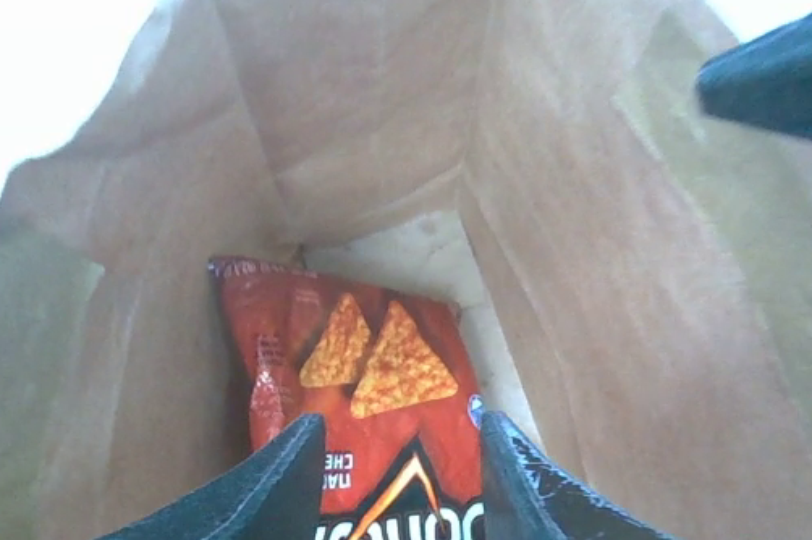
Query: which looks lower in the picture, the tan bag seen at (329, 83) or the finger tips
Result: In the picture, the finger tips appear lower than the tan bag seen at (329, 83).
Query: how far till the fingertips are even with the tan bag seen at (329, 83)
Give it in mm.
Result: The tan bag seen at (329, 83) is 160 mm ahead.
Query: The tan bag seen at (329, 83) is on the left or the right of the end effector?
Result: Left for the tan bag seen at (329, 83).
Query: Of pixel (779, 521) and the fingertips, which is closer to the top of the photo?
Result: The fingertips are closer to the top edge than pixel (779, 521).
